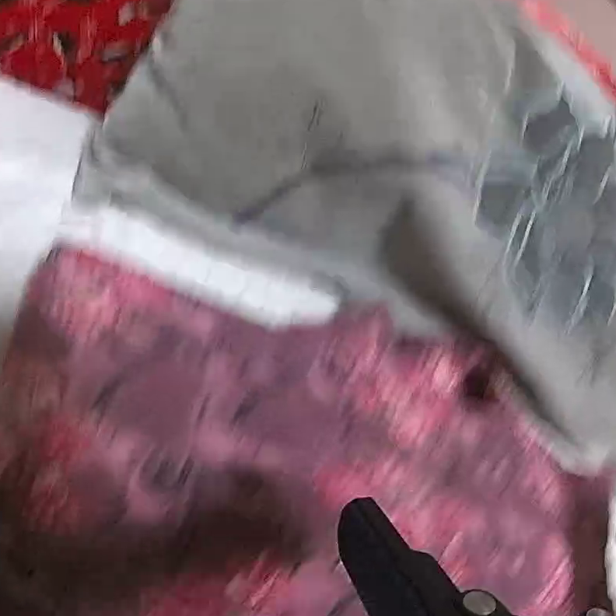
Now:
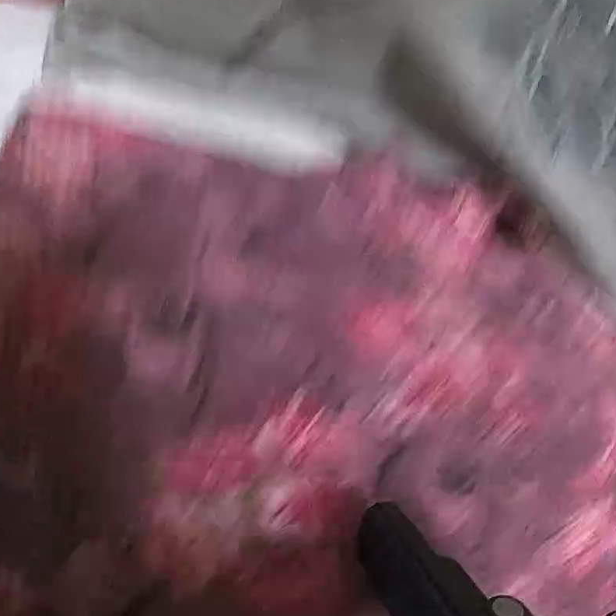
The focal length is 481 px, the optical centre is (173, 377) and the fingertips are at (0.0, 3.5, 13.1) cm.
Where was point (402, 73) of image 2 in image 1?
[399, 243]
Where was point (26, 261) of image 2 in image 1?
[47, 393]
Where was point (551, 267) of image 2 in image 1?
[515, 419]
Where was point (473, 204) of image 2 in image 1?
[448, 362]
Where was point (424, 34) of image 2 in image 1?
[424, 207]
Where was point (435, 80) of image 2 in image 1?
[428, 251]
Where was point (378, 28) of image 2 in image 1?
[383, 198]
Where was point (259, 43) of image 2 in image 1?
[273, 201]
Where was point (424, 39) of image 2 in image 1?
[423, 212]
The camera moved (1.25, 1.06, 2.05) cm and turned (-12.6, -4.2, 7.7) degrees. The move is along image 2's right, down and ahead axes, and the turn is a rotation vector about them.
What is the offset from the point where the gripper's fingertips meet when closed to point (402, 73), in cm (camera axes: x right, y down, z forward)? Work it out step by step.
Match in image 1: (399, 243)
Lens distortion: too large to triangulate
Estimated depth ≈ 18.3 cm
Right of the camera ≈ 11.4 cm
Down from the camera ≈ -15.1 cm
From the fingertips = (right, down, depth) − fingertips = (11.4, -15.1, 18.3) − (0.0, 3.5, 13.1) = (11.4, -18.6, 5.2) cm
Between the fingers? no
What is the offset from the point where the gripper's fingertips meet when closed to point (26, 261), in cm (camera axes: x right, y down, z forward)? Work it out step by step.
Match in image 1: (47, 393)
Lens distortion: too large to triangulate
Estimated depth ≈ 14.1 cm
Right of the camera ≈ -4.5 cm
Down from the camera ≈ -3.6 cm
From the fingertips = (right, down, depth) − fingertips = (-4.5, -3.6, 14.1) − (0.0, 3.5, 13.1) = (-4.5, -7.1, 1.0) cm
Between the fingers? no
